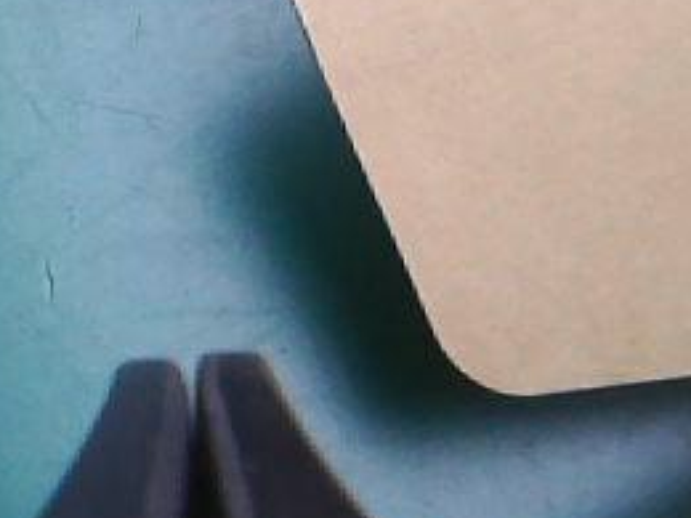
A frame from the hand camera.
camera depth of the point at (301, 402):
12.2 inches
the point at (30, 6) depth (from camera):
12.7 inches
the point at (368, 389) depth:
12.3 inches
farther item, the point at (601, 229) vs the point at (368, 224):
the point at (368, 224)
